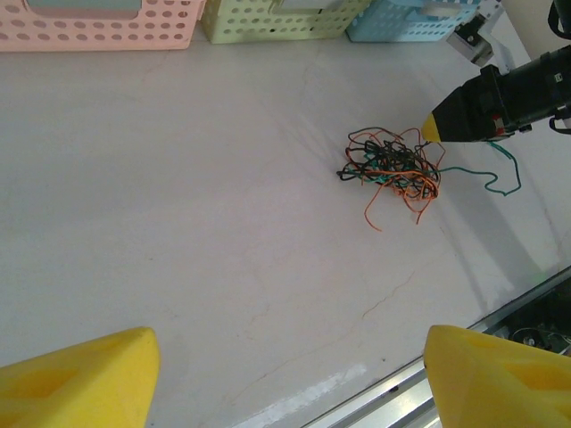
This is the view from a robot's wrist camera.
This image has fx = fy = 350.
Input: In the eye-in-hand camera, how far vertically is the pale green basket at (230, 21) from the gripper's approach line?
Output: Up 0.095 m
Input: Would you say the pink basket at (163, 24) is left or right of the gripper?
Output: Left
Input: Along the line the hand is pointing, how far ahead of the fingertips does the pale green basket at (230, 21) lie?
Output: 0.346 m
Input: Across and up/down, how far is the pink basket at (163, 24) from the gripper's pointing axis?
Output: Left 0.118 m, up 0.091 m
